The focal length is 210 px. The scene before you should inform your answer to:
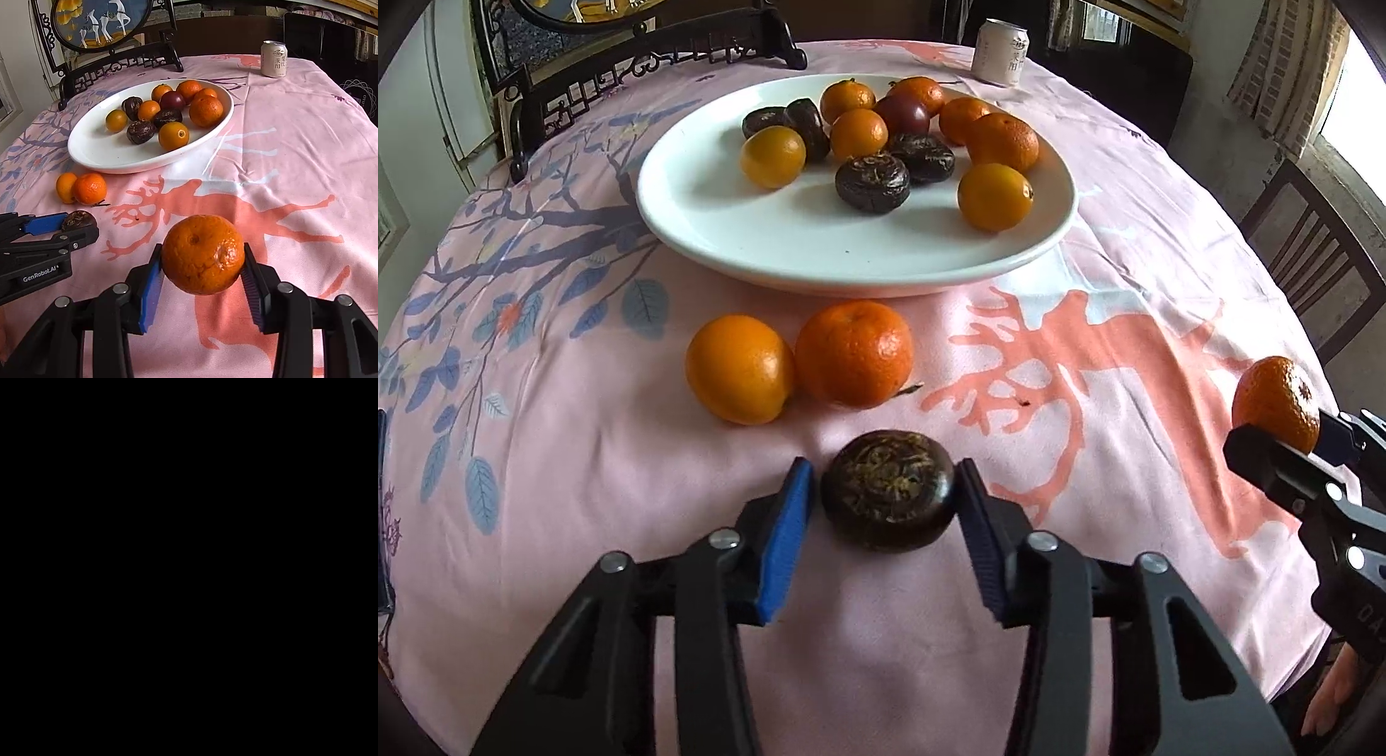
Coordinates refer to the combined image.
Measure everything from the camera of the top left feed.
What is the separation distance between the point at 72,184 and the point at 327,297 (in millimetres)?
278

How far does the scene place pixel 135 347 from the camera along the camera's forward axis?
117 mm

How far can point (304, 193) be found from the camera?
0.18 metres

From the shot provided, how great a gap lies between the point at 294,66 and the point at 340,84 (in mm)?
685

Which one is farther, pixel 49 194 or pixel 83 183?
pixel 49 194

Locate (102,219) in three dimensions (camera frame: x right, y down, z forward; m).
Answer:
(-0.093, 0.032, 0.207)

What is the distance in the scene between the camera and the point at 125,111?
0.30 metres

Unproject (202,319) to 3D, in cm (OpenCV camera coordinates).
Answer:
(0.8, 9.5, 12.8)

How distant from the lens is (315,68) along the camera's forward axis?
0.46 meters

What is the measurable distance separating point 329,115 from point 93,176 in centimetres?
35.9

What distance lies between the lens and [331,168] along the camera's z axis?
0.20m

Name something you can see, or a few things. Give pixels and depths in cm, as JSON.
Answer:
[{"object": "mandarin", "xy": [203, 254], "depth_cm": 9.6}]

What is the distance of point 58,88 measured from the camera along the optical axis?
123.1 cm

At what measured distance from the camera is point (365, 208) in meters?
0.15

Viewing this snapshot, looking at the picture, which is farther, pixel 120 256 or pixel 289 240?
pixel 120 256

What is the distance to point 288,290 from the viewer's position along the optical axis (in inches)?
2.68

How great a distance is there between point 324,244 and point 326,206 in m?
0.04

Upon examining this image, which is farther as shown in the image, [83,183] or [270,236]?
[83,183]
